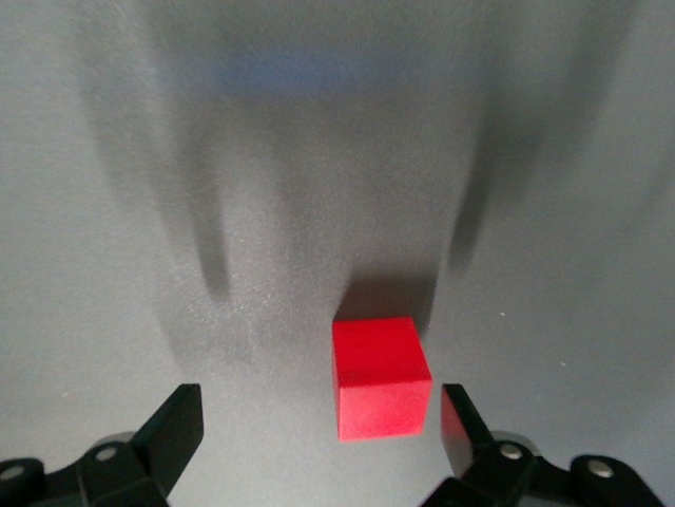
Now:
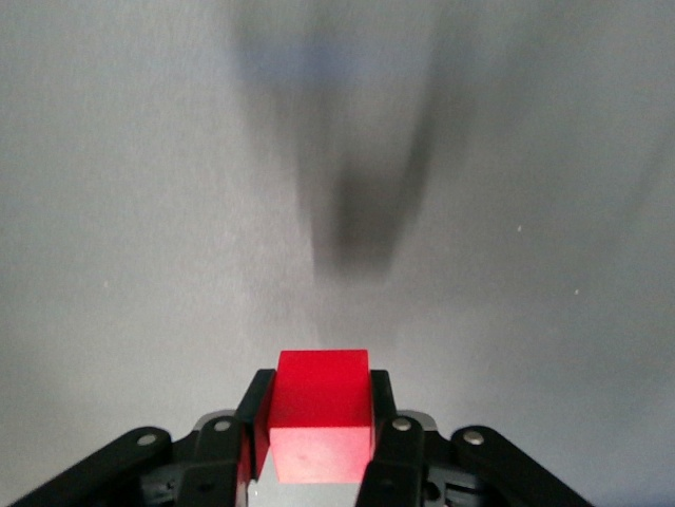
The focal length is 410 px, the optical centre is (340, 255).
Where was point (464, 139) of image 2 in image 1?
[443, 239]
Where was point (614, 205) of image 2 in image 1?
[599, 287]
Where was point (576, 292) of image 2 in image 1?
[563, 364]
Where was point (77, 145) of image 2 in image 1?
[19, 267]
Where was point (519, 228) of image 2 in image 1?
[503, 314]
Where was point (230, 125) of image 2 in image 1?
[189, 239]
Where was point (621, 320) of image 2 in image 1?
[609, 385]
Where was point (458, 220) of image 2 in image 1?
[440, 311]
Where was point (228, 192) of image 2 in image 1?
[193, 302]
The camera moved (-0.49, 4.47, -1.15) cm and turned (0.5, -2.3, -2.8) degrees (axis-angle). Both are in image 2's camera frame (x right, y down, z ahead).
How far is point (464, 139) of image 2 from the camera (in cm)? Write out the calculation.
Match in image 1: (443, 239)
Lens distortion: small
Without the rotation = (443, 239) rotated by (-0.5, 2.3, 2.8) degrees = (461, 248)
Disparity in y = 248 − 139 = 109 px
Pixels from centre = 248 − 255 = -7 px
Depth = (focal length × move down − pixels from centre × move ahead) / disparity = (410 × 4.47 − (-7) × (-1.15)) / 109 = (1832.7 − 8.05) / 109 = 1824.65 / 109 = 16.7 cm
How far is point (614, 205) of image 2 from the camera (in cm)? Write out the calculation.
Match in image 1: (599, 287)
Lens distortion: small
Without the rotation = (599, 287) rotated by (-0.5, 2.3, 2.8) degrees = (621, 305)
Disparity in y = 305 − 205 = 100 px
Pixels from centre = 305 − 255 = 50 px
Depth = (focal length × move down − pixels from centre × move ahead) / disparity = (410 × 4.47 − 50 × (-1.15)) / 100 = (1832.7 − (-57.5)) / 100 = 1890.2 / 100 = 18.9 cm
